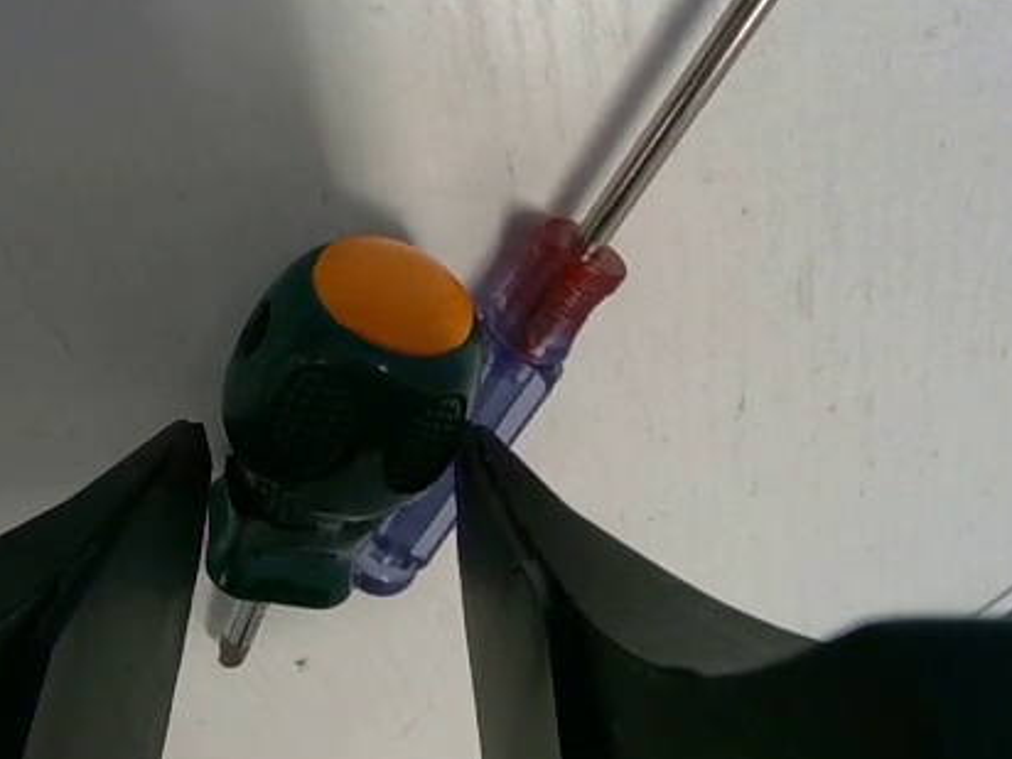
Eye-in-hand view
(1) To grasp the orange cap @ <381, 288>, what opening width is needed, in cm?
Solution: Roughly 2.2 centimetres
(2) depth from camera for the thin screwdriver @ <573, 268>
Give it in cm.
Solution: Roughly 14.3 centimetres
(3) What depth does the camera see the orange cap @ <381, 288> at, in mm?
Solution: Roughly 125 millimetres
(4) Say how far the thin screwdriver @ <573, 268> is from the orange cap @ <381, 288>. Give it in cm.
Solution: Roughly 3.4 centimetres
